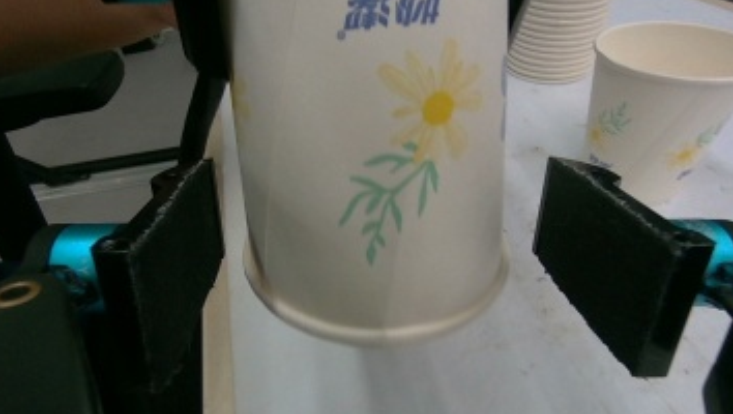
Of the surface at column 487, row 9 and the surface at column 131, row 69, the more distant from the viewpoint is the surface at column 131, row 69.
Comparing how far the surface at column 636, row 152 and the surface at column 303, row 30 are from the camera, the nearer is the surface at column 303, row 30.
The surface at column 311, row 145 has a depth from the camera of 7.3 centimeters.
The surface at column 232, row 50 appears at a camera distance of 8.0 centimeters.
